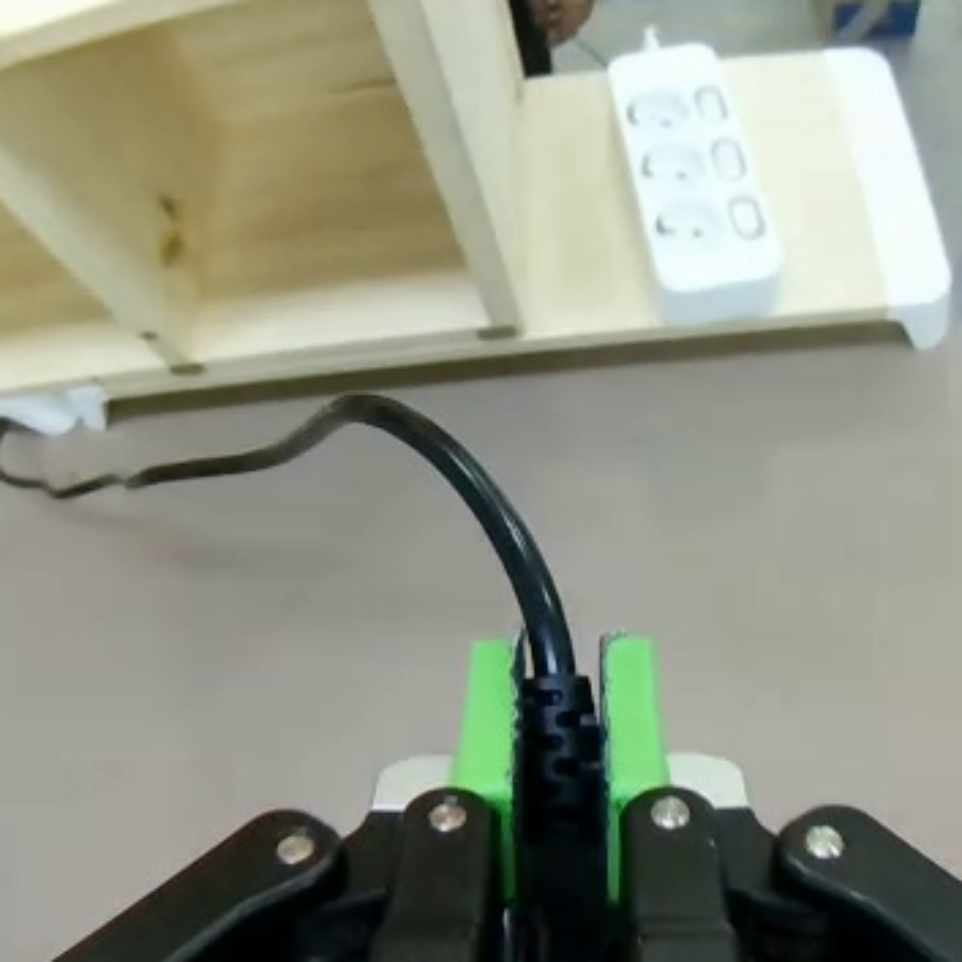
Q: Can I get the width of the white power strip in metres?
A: 0.068
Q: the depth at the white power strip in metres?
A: 0.521
